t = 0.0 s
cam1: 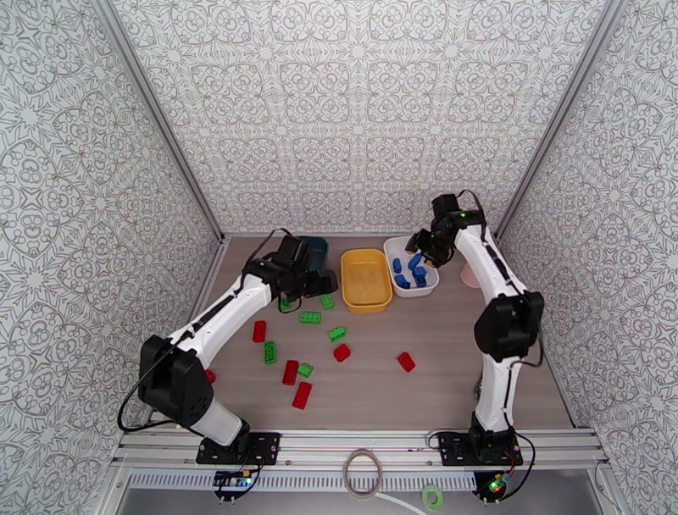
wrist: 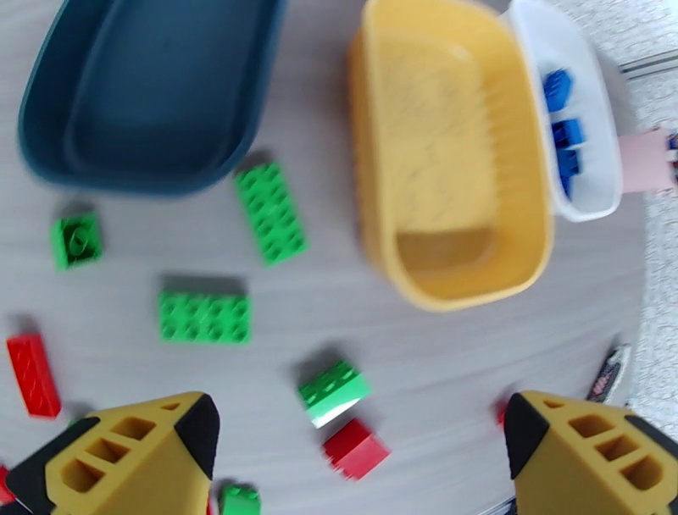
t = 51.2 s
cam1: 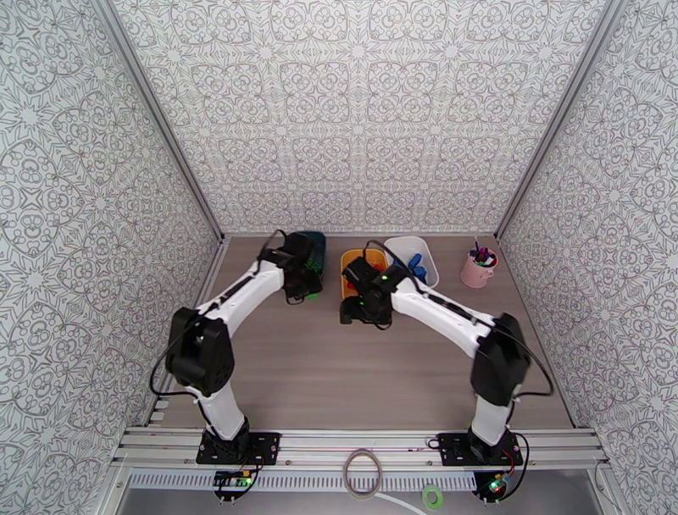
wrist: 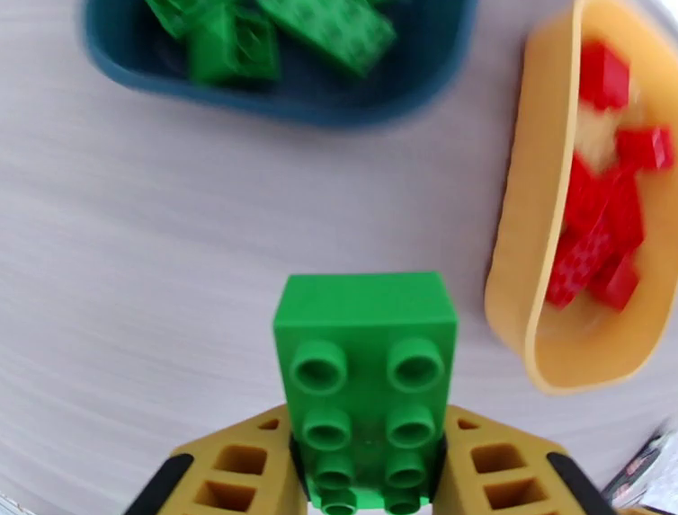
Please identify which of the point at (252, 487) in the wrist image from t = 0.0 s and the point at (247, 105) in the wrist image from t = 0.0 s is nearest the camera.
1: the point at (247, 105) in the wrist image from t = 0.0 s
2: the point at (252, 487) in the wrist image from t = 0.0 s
1
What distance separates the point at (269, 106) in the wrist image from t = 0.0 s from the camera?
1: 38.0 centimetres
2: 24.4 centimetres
2
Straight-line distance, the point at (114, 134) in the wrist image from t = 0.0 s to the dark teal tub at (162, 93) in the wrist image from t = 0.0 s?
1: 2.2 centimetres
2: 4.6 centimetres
2
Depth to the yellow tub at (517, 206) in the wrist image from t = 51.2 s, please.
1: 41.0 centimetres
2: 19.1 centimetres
2
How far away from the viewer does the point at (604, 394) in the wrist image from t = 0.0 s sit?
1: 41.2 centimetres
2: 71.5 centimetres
1
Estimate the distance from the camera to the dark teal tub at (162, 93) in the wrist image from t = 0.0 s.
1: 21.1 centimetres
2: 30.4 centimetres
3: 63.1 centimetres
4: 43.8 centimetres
1
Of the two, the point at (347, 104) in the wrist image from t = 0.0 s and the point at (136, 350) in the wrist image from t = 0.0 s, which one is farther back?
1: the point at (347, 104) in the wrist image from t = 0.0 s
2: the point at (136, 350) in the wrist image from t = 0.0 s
1
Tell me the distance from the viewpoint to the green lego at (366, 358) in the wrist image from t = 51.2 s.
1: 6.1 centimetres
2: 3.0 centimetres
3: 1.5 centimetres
1
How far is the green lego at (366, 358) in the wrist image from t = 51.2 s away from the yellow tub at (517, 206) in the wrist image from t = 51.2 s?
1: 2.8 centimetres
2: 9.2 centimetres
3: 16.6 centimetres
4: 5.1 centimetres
3
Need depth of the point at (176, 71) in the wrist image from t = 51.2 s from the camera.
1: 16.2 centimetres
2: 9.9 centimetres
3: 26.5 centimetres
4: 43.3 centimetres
1
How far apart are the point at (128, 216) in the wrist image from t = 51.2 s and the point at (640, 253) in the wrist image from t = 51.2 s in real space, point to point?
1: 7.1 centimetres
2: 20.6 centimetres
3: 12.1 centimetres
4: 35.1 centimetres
4
